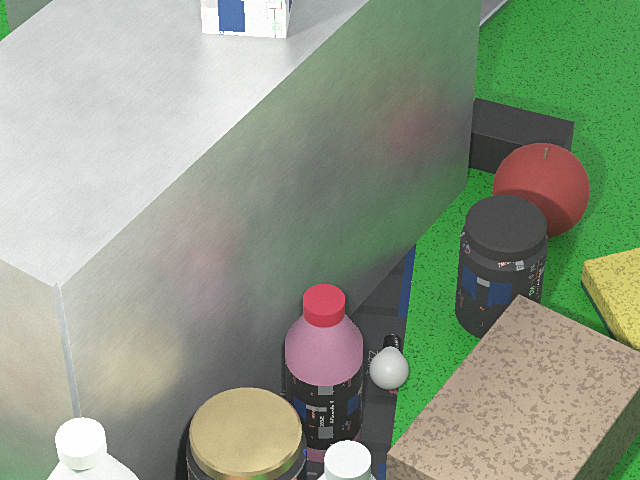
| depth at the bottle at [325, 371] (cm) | 123 |
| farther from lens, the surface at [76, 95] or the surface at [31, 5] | surface at [31, 5] |
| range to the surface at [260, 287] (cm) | 124 |
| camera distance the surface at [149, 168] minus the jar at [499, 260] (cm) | -24 |
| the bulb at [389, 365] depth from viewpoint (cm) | 133 |
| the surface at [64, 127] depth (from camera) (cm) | 110 |
